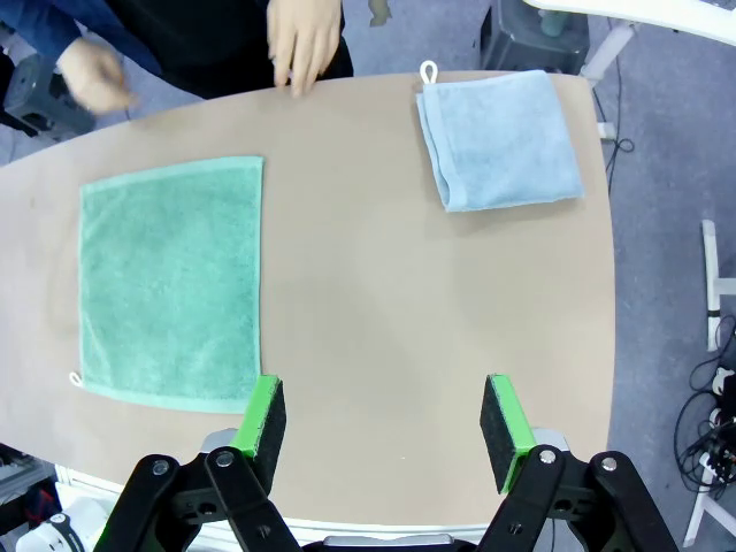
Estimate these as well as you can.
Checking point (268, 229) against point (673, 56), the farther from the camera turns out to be point (673, 56).
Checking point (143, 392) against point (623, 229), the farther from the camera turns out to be point (623, 229).
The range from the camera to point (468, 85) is 0.477 m.
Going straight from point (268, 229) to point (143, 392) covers 0.313 m.
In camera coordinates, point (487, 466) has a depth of 0.481 m.
